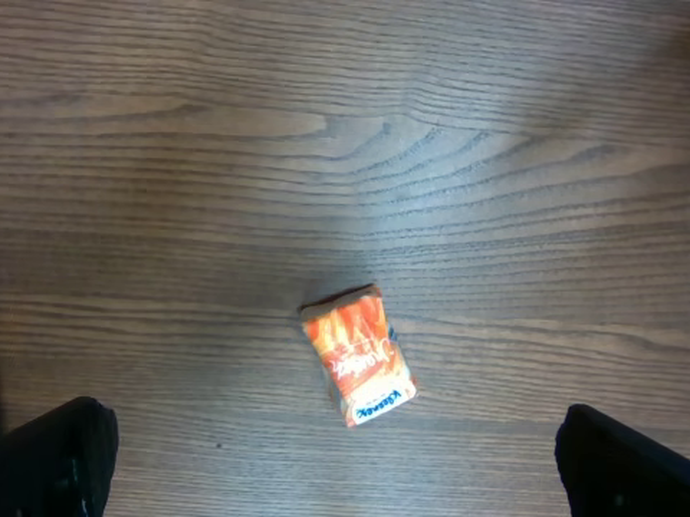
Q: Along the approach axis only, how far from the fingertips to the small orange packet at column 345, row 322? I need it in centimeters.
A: 16.0cm forward.
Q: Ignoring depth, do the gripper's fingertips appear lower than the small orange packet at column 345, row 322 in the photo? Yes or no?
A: Yes.
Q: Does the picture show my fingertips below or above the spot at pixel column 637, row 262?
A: Below.
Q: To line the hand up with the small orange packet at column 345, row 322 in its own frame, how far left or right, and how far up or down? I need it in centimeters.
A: 0.8cm right, 8.2cm down.
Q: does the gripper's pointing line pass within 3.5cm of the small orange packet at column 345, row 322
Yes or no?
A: no
